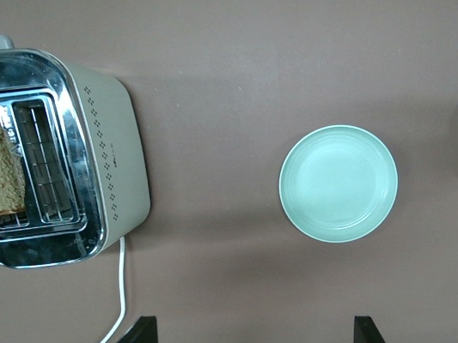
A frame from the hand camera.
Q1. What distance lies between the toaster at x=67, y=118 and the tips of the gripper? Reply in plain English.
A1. Measured at the fingertips, my distance to the toaster at x=67, y=118 is 338 millimeters.

